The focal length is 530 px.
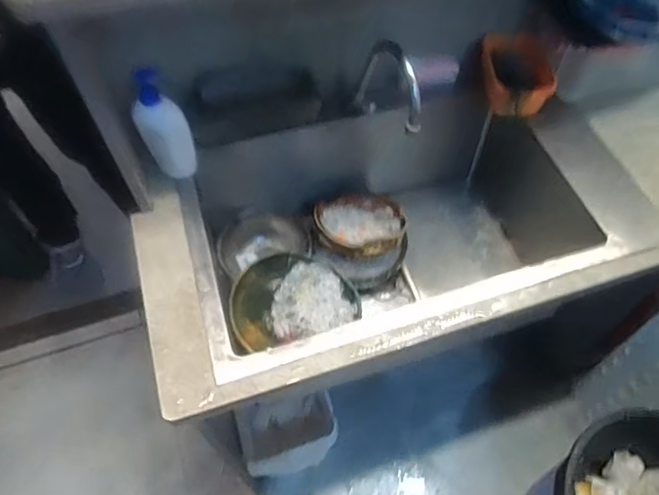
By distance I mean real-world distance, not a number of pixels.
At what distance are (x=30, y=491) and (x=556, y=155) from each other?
5.800 ft

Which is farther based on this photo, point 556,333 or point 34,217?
point 34,217

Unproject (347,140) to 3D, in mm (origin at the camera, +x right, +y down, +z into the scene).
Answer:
(51, -285, 1416)

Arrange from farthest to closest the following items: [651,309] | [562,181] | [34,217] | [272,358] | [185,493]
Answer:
[34,217] > [185,493] > [651,309] > [562,181] > [272,358]

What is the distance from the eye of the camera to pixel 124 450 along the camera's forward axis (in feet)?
5.421

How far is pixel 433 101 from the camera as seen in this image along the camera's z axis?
1.368 m

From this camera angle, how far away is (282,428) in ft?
5.071

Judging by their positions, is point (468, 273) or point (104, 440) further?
point (104, 440)

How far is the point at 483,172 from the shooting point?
145.6cm

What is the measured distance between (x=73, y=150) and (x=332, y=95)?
1191 mm

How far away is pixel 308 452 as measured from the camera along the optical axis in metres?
1.403

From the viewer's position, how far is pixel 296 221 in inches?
55.97

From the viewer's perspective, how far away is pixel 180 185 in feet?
3.541

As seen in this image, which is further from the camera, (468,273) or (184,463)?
(184,463)

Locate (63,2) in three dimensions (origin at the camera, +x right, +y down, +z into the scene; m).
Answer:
(-0.319, -0.295, 0.668)

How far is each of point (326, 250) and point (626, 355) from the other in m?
0.911

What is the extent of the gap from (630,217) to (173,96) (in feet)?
3.212

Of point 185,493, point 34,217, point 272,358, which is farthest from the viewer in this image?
point 34,217

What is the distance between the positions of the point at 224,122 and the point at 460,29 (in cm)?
57.2

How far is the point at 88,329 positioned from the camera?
1913 millimetres

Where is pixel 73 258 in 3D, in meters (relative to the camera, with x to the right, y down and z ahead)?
(-0.972, 0.043, 2.093)

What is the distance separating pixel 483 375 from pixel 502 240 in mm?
487

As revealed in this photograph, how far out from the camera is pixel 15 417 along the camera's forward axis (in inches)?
69.31
